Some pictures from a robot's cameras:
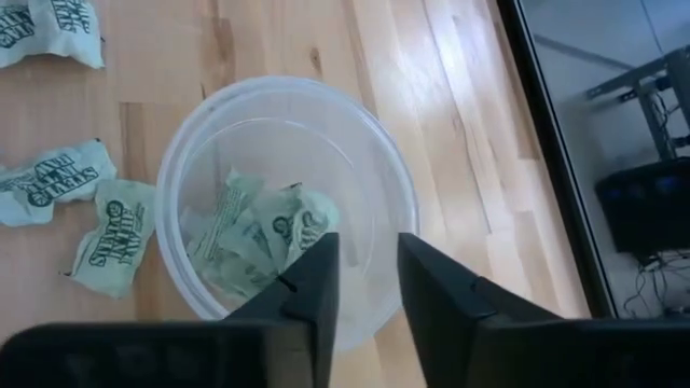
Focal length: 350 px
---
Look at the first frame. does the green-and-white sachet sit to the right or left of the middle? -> Left
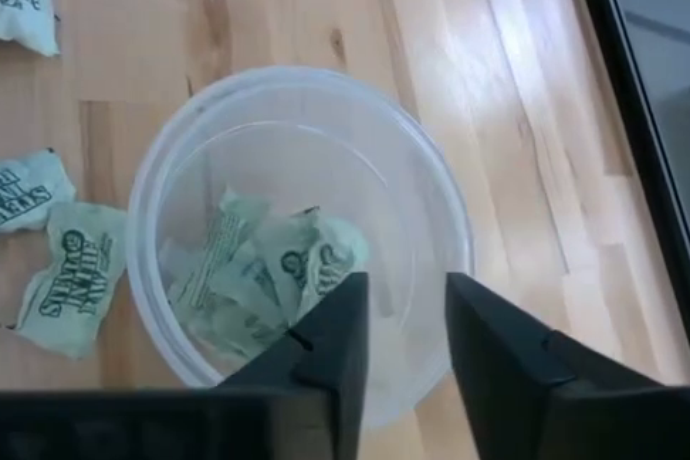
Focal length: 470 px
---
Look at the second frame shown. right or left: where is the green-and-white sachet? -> Left
